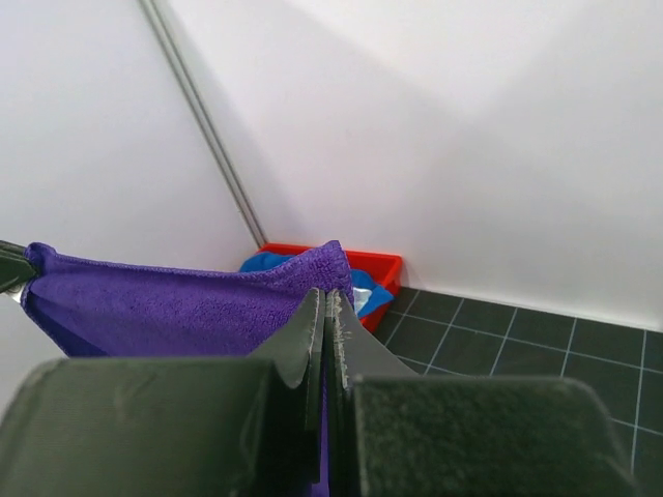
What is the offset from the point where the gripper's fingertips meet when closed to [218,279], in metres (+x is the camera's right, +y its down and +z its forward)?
(-0.049, -0.004, 0.033)

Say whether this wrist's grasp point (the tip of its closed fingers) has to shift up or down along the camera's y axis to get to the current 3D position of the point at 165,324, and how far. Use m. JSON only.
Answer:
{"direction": "down", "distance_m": 0.022}

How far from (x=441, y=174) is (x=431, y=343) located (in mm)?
332

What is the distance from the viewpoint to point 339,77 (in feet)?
2.42

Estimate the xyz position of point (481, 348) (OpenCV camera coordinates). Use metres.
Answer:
(0.281, 0.190, 0.766)

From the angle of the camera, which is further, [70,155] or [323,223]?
[323,223]

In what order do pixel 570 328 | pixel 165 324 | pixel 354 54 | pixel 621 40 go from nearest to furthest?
pixel 165 324
pixel 621 40
pixel 354 54
pixel 570 328

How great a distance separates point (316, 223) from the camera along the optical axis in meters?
1.02

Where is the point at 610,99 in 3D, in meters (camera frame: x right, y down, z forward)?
(0.374, -0.200, 0.541)

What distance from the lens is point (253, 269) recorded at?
112.6 cm

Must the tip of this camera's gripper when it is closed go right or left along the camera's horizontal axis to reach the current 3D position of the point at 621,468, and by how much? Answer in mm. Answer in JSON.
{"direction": "right", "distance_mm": 24}

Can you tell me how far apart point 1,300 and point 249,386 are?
88.9 centimetres

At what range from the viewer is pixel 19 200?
27.92 inches

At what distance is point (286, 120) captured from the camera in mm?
866

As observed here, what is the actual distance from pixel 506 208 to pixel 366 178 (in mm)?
282

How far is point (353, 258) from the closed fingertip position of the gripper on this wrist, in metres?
0.86

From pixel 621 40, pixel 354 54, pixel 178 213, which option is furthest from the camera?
pixel 178 213

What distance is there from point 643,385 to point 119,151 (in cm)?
103.7

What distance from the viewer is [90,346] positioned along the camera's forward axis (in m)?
0.28

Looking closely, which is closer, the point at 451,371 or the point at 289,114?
the point at 451,371

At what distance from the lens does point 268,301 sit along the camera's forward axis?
0.17m

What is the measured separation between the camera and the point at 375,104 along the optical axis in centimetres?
73.2

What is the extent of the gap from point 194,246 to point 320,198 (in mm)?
341

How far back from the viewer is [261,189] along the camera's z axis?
105.8 cm

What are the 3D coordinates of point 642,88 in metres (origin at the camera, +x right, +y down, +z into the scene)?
(0.397, -0.205, 0.515)

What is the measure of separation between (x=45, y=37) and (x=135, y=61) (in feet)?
0.53

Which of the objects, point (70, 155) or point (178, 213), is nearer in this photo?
point (70, 155)
